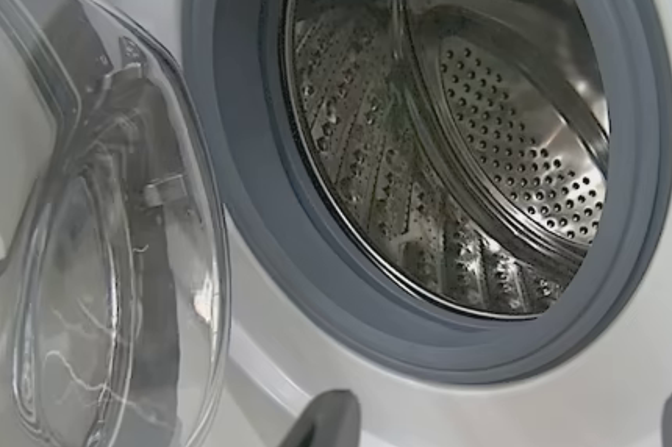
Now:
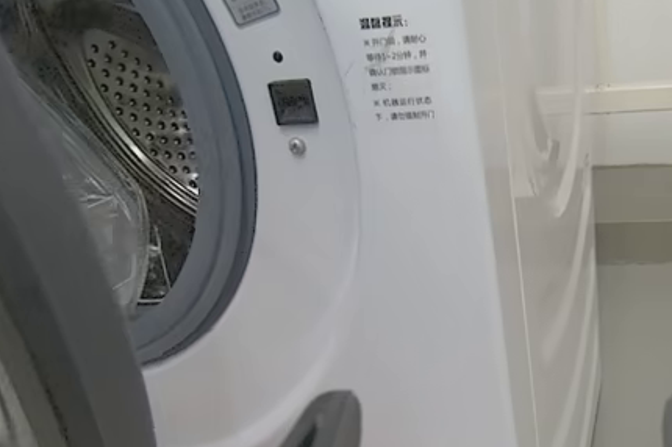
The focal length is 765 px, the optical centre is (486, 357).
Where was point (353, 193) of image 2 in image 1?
out of view
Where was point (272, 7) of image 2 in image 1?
out of view
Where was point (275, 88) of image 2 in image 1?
out of view
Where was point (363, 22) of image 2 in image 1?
out of view
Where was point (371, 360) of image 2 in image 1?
out of view
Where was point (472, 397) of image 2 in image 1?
out of view
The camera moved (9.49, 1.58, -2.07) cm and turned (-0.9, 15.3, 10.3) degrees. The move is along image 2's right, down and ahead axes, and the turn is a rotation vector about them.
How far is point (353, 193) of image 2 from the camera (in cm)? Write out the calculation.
Match in image 1: out of view, so can't triangulate
Depth by eye ≈ 39.4 cm
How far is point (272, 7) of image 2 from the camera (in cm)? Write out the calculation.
Match in image 1: out of view, so can't triangulate
Depth by eye ≈ 35.2 cm
